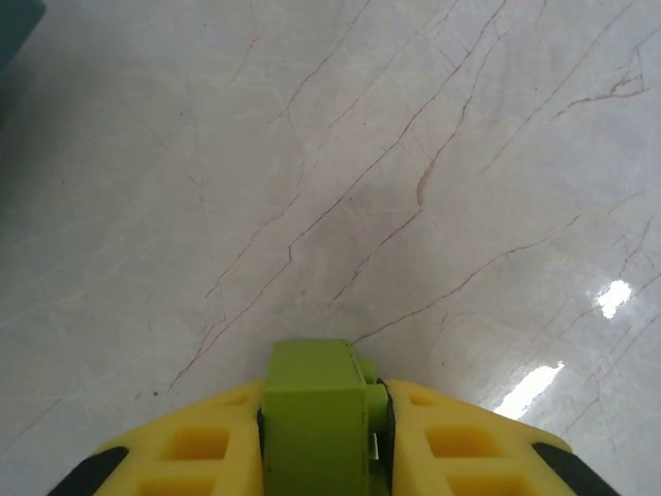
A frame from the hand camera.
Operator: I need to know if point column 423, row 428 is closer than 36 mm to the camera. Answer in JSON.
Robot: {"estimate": false}
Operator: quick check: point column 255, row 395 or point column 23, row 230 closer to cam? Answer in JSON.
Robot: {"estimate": "point column 255, row 395"}
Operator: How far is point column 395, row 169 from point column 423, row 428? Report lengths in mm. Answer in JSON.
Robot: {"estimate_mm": 59}
